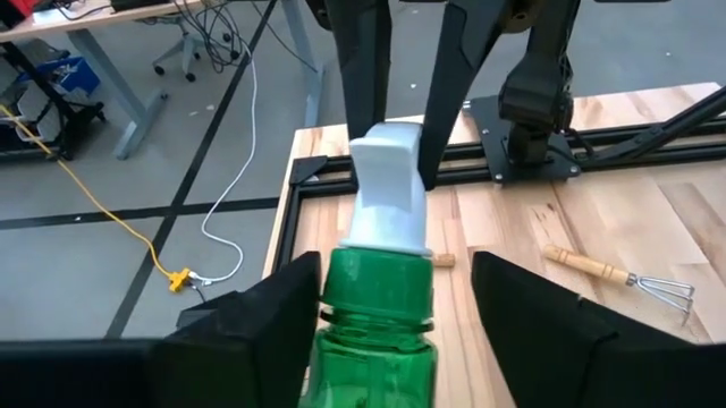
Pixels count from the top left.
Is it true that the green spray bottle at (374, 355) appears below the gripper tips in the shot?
Yes.
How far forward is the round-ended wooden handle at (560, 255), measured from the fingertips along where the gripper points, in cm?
31.6 cm.
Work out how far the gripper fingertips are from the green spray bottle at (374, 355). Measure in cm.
2.9 cm.
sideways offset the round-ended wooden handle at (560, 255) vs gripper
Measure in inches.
Right by 9.2 in.
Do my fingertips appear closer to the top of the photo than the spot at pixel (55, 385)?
Yes.
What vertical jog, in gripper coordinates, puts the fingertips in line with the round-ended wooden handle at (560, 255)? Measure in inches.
Down by 6.2 in.
